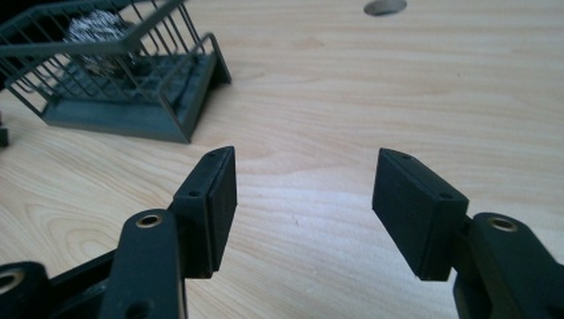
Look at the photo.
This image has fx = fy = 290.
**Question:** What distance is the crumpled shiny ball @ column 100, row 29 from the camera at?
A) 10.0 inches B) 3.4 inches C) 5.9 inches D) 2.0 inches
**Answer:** A

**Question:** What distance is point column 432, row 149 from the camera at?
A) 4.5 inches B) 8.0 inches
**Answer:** B

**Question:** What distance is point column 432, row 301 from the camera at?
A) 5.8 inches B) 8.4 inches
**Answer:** A

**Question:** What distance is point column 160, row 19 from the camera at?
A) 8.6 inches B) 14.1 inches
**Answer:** A

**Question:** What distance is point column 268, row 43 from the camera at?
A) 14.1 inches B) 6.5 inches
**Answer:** A

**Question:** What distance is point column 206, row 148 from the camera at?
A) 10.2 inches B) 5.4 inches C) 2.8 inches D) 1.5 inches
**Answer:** A

